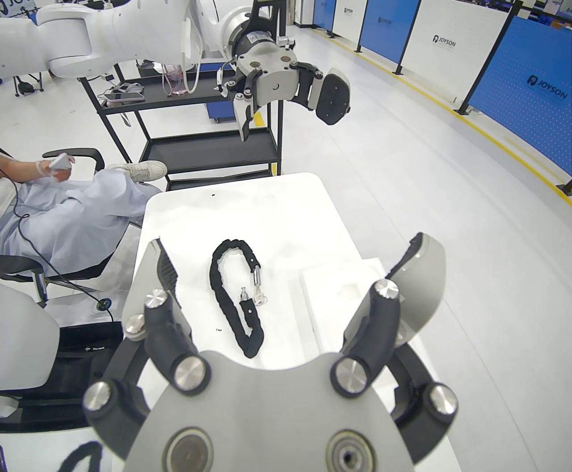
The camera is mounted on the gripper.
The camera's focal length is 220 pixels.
| camera range to point (x=478, y=277) | 120 centimetres |
| camera range to point (x=445, y=22) | 277 centimetres |
| camera range to point (x=64, y=332) | 67 centimetres |
| camera range to point (x=483, y=425) | 76 centimetres |
| camera range to point (x=299, y=180) | 77 centimetres |
| camera range to point (x=98, y=139) | 201 centimetres |
